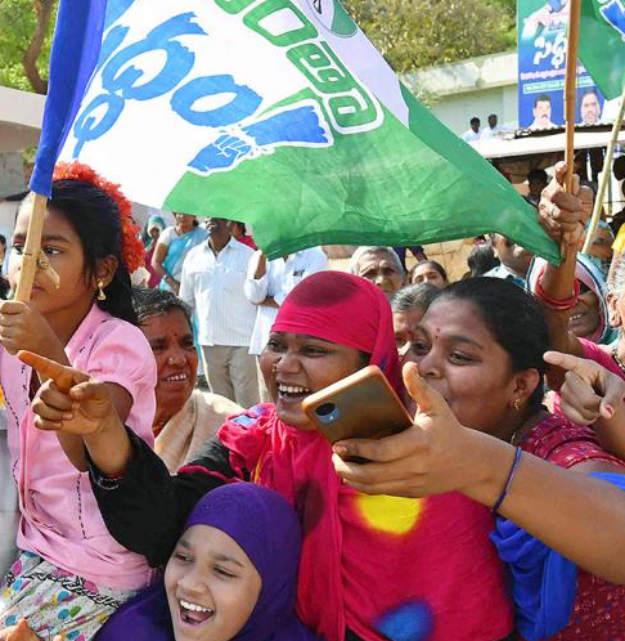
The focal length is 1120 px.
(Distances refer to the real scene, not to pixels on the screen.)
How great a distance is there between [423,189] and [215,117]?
50 centimetres

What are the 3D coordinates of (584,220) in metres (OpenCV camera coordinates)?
(0.67, -0.25, 2.80)

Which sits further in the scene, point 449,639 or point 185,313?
point 185,313

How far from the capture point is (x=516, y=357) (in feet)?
7.89

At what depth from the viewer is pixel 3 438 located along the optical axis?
2.44 meters

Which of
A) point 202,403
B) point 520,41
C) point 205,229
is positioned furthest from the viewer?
point 520,41

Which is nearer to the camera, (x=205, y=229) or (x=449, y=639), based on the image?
(x=449, y=639)

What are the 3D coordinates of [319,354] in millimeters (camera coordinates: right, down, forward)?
(15, 74, 2408)

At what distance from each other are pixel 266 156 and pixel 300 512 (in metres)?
0.79

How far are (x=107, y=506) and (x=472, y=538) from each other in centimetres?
71

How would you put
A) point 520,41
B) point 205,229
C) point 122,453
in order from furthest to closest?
point 520,41 > point 205,229 > point 122,453

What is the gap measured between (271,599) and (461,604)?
1.22 ft

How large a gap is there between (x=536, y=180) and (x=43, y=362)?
10936 millimetres

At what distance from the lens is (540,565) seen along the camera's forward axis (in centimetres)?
212

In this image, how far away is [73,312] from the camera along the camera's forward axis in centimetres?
256

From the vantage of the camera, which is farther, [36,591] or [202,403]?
[202,403]

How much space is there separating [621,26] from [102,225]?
1.96 metres

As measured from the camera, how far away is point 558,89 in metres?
16.9

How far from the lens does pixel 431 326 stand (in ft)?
8.03

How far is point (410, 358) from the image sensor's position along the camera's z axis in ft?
10.3

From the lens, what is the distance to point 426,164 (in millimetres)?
2595

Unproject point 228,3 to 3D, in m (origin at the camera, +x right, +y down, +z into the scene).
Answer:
(-0.19, -0.71, 2.52)

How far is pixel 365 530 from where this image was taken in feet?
7.29
